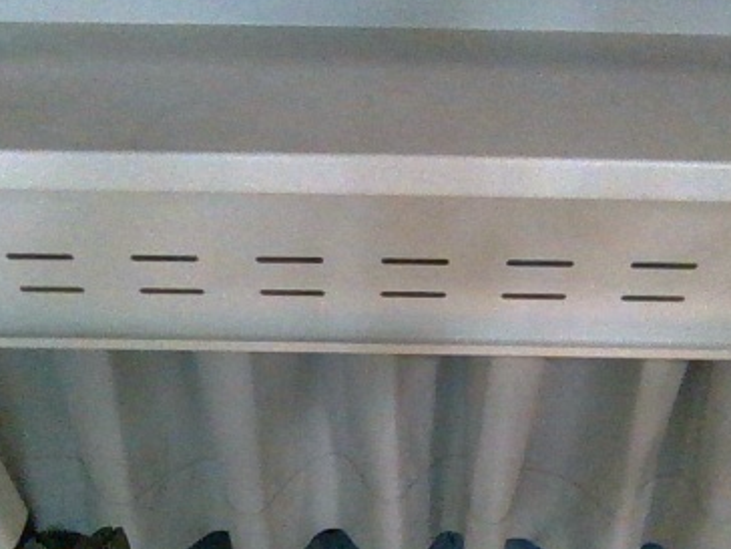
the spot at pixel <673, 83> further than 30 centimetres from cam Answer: yes
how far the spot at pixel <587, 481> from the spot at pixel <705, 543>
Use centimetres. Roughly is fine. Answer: 12 centimetres
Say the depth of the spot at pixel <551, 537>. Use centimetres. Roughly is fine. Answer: 79 centimetres
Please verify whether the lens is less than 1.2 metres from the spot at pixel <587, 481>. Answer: yes
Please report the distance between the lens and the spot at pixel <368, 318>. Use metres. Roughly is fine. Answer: 0.53 metres
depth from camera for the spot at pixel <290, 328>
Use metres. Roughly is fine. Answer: 0.54 metres
